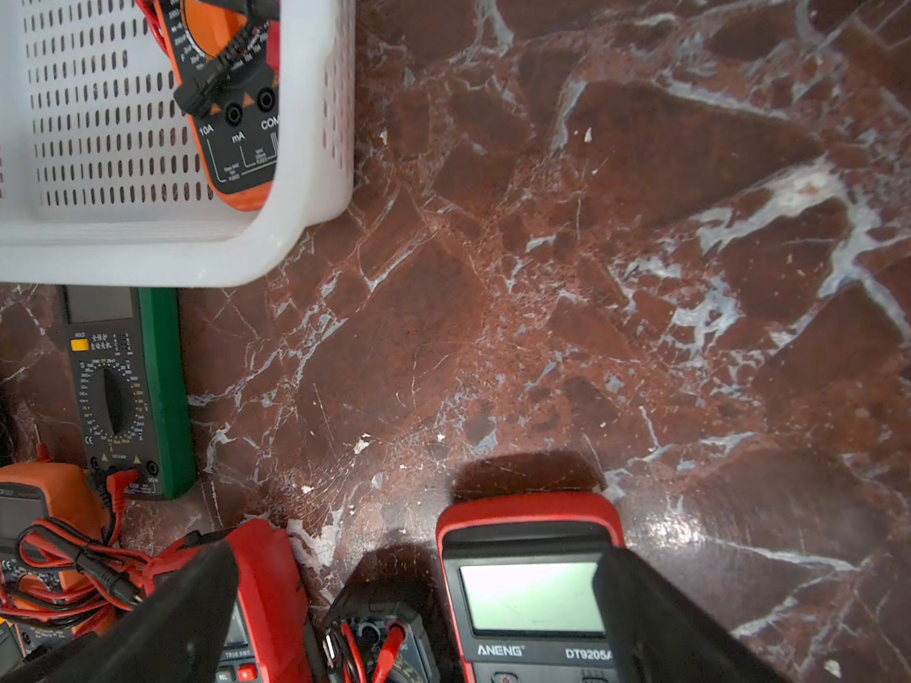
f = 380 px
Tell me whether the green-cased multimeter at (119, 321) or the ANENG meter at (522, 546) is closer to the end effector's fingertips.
the ANENG meter
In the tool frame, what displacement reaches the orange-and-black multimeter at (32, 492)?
27.3 centimeters left; 12.4 centimeters down; 13.7 centimeters forward
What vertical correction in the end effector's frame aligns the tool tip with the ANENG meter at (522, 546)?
7.1 centimeters down
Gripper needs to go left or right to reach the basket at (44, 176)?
left
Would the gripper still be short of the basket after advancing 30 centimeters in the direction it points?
no
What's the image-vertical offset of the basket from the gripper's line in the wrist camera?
6.4 centimeters up
